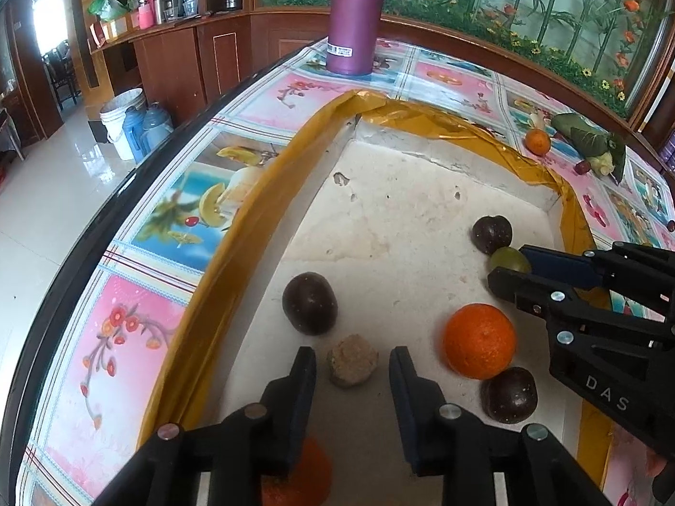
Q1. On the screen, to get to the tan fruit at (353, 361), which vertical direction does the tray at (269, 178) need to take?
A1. Down

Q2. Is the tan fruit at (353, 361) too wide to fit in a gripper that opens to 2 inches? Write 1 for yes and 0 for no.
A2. 0

